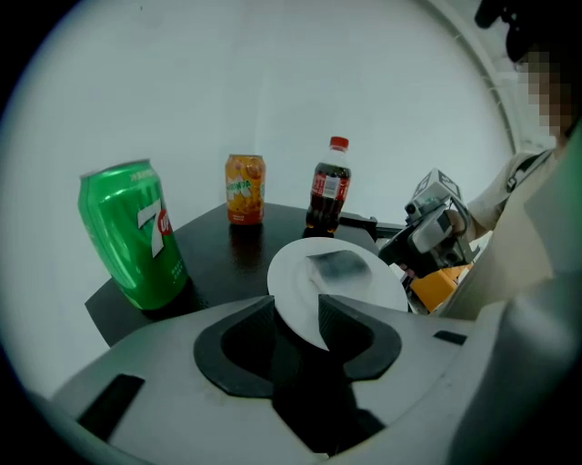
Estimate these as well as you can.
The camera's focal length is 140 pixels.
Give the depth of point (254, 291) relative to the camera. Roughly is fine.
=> 13cm
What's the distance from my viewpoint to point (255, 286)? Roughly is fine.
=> 13cm
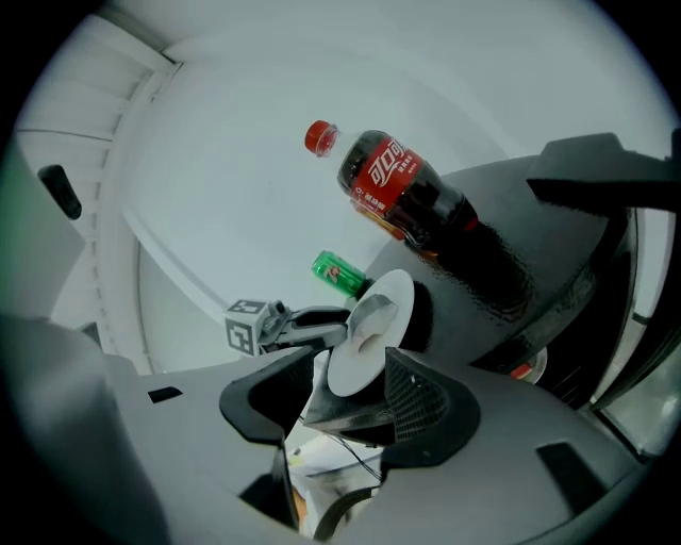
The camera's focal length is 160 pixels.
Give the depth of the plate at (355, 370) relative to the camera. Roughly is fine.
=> 15cm
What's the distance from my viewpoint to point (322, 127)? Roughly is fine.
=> 10cm
